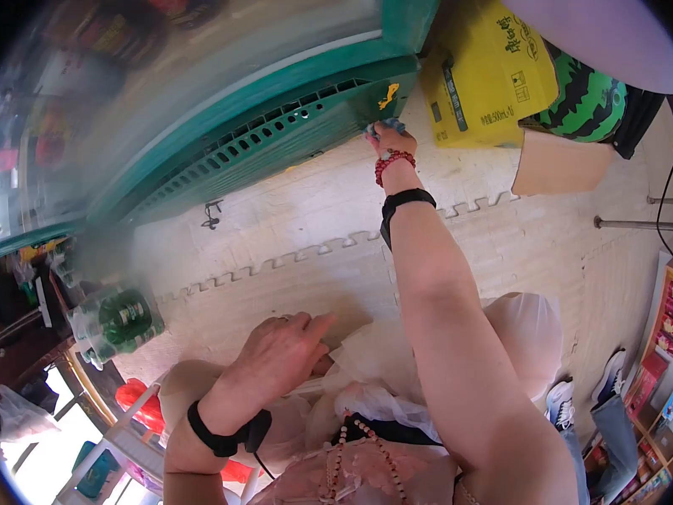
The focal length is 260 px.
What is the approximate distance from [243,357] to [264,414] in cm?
9.3

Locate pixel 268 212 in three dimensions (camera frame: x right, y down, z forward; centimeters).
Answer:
(-15.0, -8.9, 55.3)

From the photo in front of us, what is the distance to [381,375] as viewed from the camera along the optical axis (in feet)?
1.06

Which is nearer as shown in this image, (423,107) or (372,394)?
(372,394)

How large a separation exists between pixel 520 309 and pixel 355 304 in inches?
15.85

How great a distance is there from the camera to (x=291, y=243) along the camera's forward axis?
0.56 m

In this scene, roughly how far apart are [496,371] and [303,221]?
1.538ft

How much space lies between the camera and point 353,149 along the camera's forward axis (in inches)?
20.35

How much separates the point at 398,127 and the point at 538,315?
14.03 inches

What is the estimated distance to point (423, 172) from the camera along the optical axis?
0.50m

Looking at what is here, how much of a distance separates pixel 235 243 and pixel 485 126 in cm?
55.0

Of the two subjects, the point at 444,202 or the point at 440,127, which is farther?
the point at 444,202

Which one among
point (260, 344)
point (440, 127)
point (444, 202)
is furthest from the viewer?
point (444, 202)

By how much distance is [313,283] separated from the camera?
1.881 feet

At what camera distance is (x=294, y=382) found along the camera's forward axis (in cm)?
25.1

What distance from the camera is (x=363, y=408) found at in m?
0.29

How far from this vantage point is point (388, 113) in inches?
16.00

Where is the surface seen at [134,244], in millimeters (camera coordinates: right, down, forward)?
(-594, -29, 588)

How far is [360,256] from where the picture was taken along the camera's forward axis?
1.819 feet

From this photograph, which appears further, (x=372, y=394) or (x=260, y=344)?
(x=372, y=394)

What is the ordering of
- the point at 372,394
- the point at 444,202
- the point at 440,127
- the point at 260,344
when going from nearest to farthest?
1. the point at 260,344
2. the point at 372,394
3. the point at 440,127
4. the point at 444,202

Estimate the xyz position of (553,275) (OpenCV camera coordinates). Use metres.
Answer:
(0.566, 0.055, 0.496)

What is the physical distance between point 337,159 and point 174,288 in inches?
21.62
